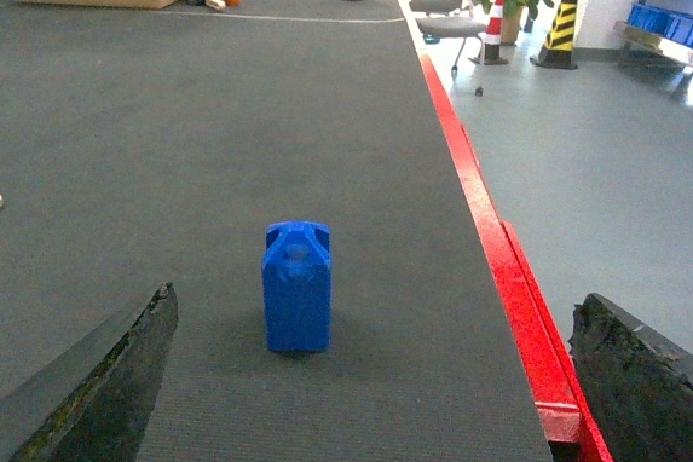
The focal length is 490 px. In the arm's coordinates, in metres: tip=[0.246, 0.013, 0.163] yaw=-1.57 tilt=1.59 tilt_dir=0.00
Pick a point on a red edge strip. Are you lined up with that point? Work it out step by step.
Red edge strip: at (478, 220)
Where the gripper would land if lowered vertically: below the image
Error right in the image ~ 0.145 m
Error up in the image ~ 0.359 m
Image right, in the arm's axes = (cos(yaw), sin(yaw)) = (cos(-1.57), sin(-1.57)) = (0.001, -1.000)
Image up, in the arm's axes = (-sin(yaw), cos(yaw)) = (1.000, 0.001)
Move = error right * image right + error up * image up = 0.145 * (0.001, -1.000) + 0.359 * (1.000, 0.001) = (0.359, -0.145) m
Goal = tip + move = (0.246, 0.013) + (0.359, -0.145) = (0.605, -0.132) m
Length of the move = sqrt(0.359**2 + (-0.145)**2) = 0.387 m
Lined up (within 0.02 m)? 0.387 >= 0.02, so no
